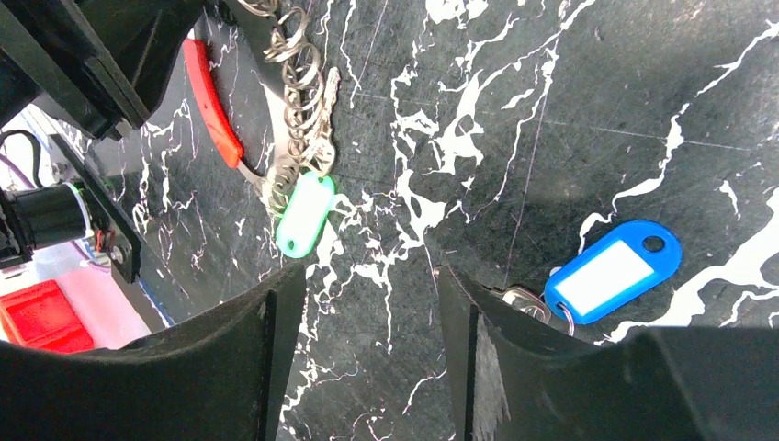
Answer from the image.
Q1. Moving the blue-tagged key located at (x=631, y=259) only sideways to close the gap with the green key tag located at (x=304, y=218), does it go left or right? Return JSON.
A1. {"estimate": "left"}

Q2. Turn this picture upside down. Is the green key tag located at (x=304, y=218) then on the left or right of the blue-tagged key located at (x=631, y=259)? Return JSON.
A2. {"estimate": "right"}

